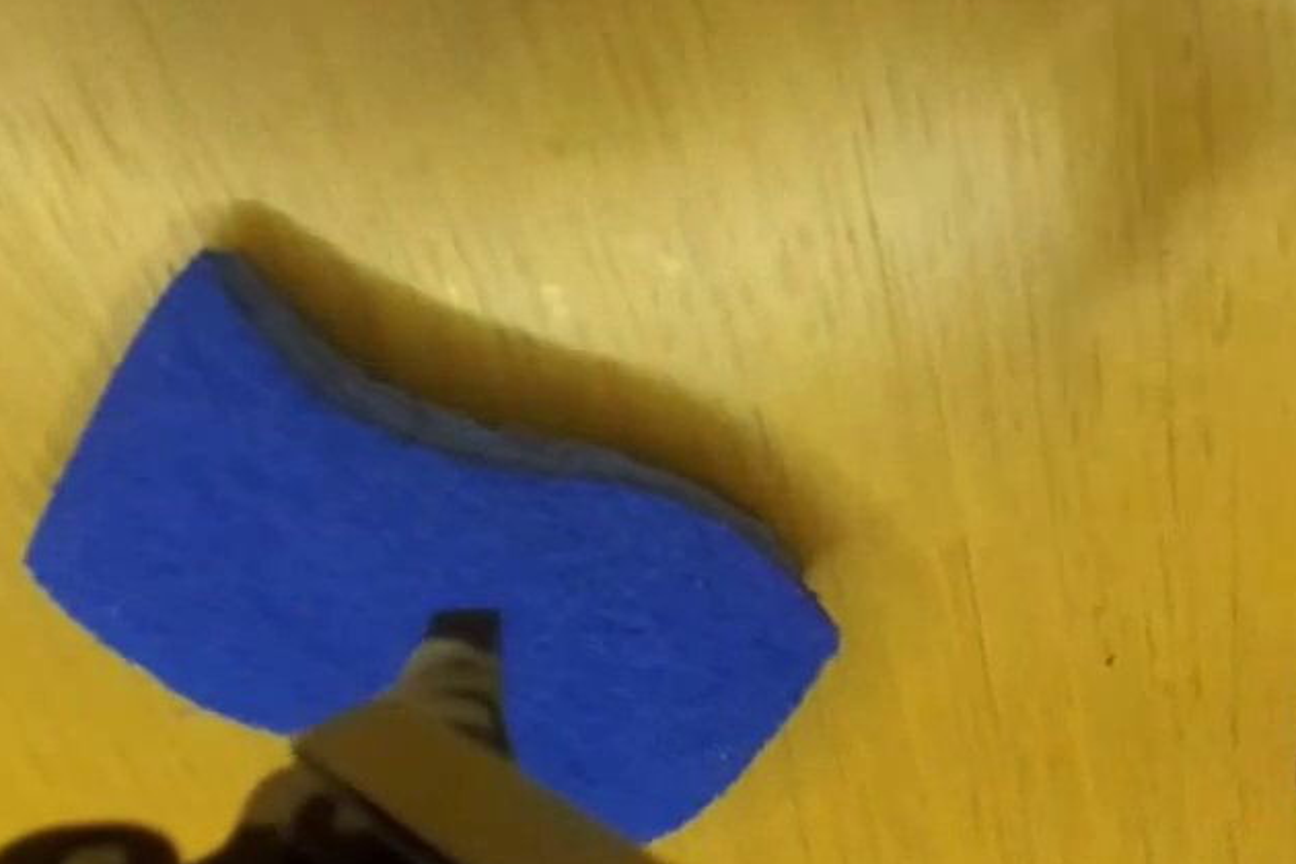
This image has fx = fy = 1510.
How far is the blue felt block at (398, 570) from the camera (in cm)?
22.6
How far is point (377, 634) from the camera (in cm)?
22.3
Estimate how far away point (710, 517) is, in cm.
21.5
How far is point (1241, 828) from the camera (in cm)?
25.6
